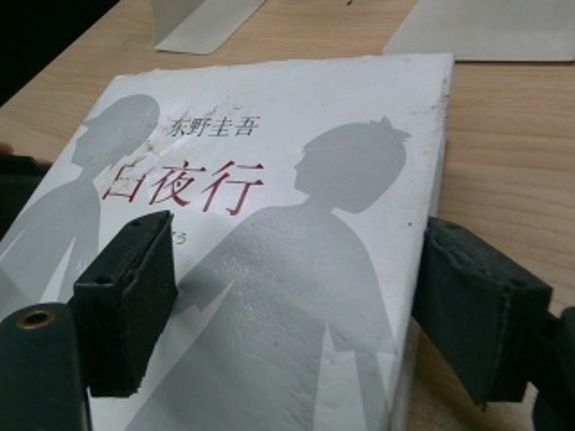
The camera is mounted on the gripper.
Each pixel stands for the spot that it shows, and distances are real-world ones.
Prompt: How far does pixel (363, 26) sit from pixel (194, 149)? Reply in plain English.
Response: 14.9 centimetres or so.

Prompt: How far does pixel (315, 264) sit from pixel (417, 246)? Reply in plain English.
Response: 2.2 centimetres or so.

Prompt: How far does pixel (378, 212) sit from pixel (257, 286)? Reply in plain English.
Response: 3.3 centimetres or so.

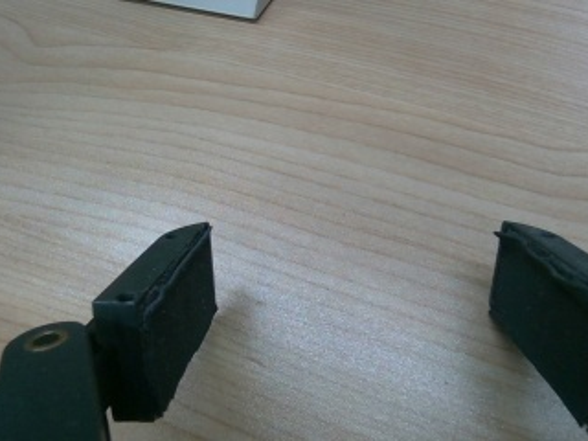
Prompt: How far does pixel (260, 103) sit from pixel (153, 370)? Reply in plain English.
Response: 10.4 centimetres or so.

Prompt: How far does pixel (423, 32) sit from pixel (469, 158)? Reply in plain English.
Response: 6.4 centimetres or so.

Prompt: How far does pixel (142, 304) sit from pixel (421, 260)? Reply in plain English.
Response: 7.4 centimetres or so.

